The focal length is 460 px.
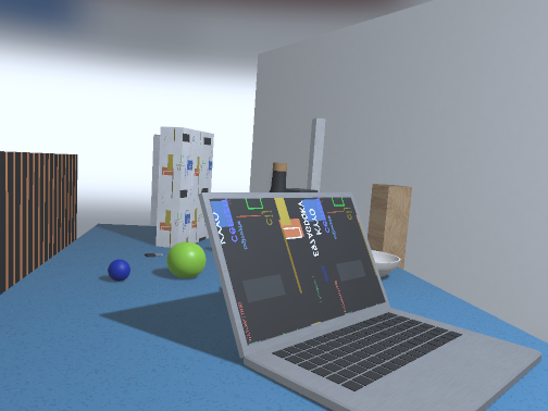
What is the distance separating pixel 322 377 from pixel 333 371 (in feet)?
0.07

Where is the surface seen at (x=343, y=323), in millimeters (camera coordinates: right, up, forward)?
(97, -166, 654)

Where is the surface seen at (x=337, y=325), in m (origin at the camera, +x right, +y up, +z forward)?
(0.088, -0.166, 0.643)

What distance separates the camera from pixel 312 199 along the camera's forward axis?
71.3 cm

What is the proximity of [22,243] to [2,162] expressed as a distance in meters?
0.21

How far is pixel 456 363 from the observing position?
54.5 cm

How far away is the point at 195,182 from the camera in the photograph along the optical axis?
1227 mm

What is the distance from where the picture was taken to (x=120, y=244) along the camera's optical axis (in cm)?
117.0

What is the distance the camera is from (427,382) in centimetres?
48.9

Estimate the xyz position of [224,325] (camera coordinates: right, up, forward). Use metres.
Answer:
(-0.069, -0.168, 0.640)

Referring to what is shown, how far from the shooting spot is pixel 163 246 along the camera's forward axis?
1.17 meters

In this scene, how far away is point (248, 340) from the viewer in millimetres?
527

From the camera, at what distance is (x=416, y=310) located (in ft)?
2.59

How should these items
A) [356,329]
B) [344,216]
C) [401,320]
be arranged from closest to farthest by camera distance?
[356,329] < [401,320] < [344,216]

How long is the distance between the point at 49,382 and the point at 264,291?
25.7 centimetres

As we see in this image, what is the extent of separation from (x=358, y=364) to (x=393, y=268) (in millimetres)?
481

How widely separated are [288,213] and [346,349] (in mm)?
202

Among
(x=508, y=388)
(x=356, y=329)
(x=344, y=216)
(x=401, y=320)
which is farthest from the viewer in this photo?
(x=344, y=216)

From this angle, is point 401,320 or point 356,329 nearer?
point 356,329

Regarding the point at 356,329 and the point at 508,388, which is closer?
the point at 508,388

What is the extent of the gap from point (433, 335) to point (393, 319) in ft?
0.23

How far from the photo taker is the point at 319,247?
26.80 inches

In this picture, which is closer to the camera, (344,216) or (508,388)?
(508,388)
